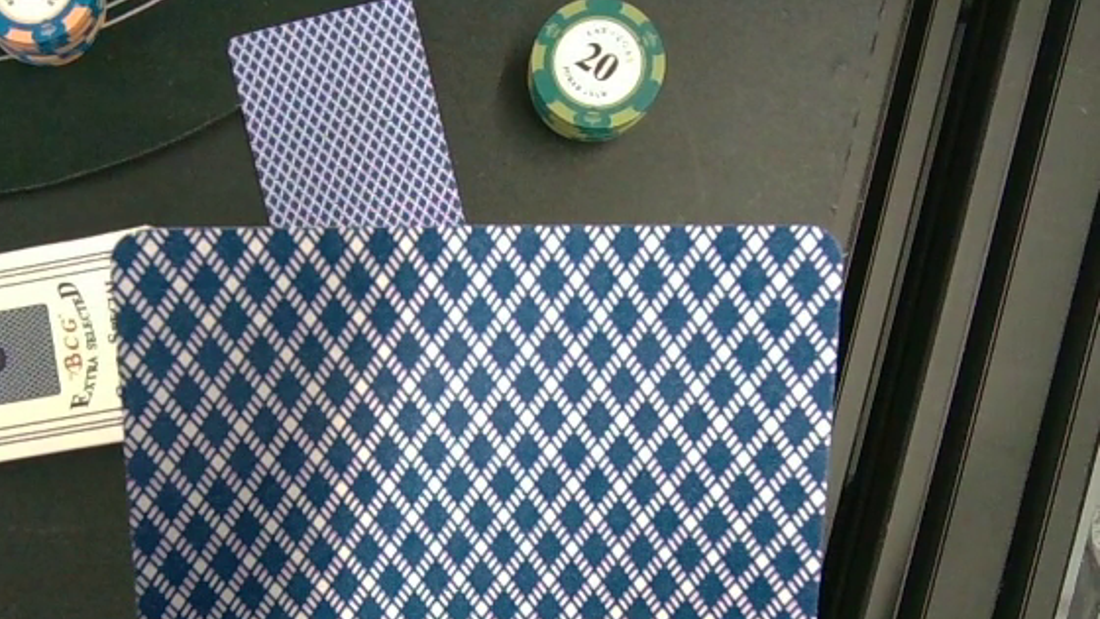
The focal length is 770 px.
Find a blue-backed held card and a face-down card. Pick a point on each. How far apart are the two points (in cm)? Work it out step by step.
Blue-backed held card: pixel (472, 527), depth ~ 6.8 cm
Face-down card: pixel (346, 112), depth ~ 25.2 cm
Difference in the image plane ~ 10.7 cm
Depth difference = 25.2 - 6.8 = 18.4 cm
Straight-line distance = sqrt(difference in the image plane**2 + depth difference**2) = sqrt(10.7**2 + 18.4**2) = 21.3 cm
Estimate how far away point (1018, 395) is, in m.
0.24
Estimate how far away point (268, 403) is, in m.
0.07
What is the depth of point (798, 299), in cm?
6.5
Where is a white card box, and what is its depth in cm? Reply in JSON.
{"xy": [10, 350], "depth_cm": 23.7}
